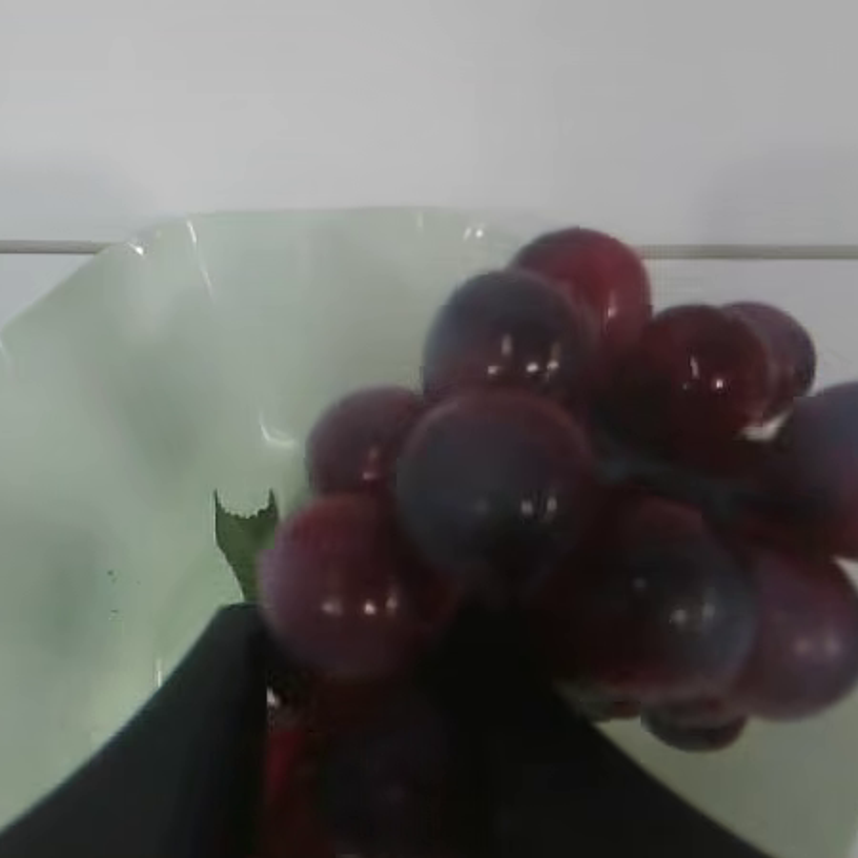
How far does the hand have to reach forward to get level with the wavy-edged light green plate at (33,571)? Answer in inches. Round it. 4 inches
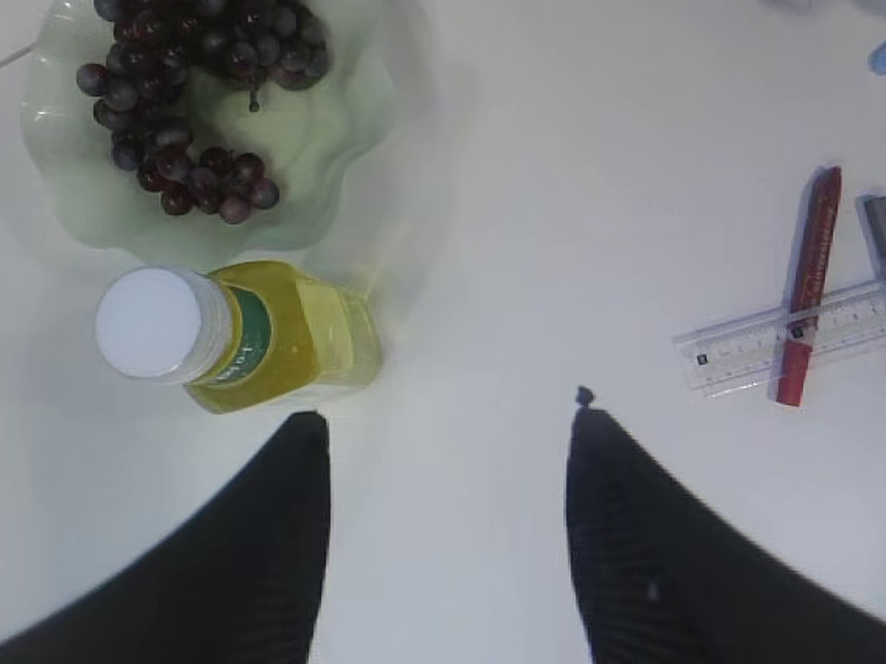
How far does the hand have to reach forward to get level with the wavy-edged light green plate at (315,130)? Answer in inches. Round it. 15 inches
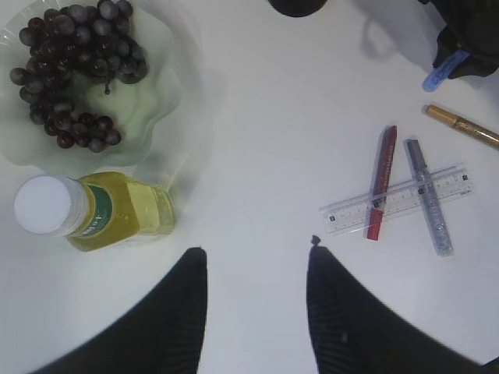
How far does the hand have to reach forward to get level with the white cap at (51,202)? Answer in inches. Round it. 5 inches
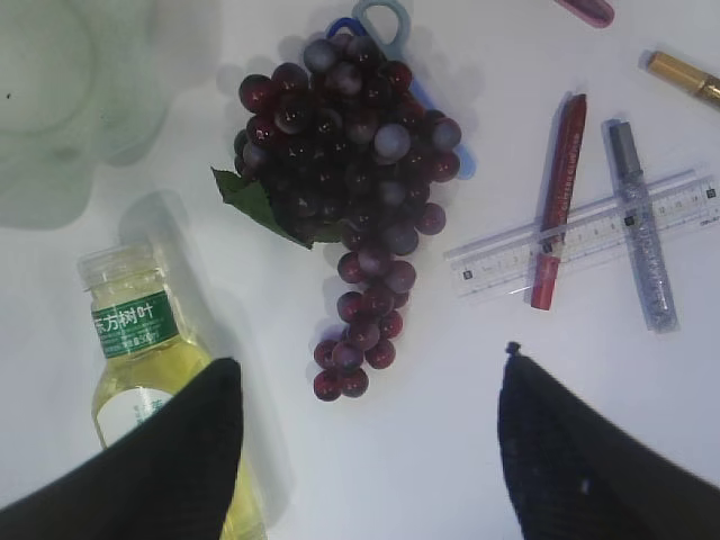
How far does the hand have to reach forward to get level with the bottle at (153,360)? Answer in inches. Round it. 6 inches
